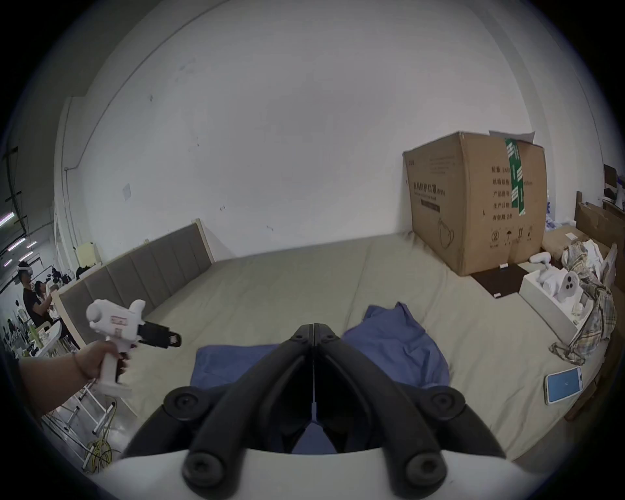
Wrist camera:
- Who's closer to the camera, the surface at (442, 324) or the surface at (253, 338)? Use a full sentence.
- Comparing the surface at (442, 324) with the surface at (253, 338), the nearer to the camera is the surface at (442, 324).
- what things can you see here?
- a bed, a cardboard box, blue cloth, a white box of items, a hand with a white handheld device
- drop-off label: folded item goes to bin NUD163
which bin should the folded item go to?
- bin NUD163
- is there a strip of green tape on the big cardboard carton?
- yes, there's a green strip running down it.
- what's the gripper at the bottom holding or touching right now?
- looks like the blue cloth
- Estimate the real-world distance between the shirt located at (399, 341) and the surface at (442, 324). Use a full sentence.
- Measured in 3D, the distance from the shirt located at (399, 341) to the surface at (442, 324) is 0.136m.
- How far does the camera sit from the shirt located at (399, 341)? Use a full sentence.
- Along the camera's viewing axis, the shirt located at (399, 341) is 0.365m out.
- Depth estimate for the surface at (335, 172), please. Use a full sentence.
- The depth of the surface at (335, 172) is 1.043m.
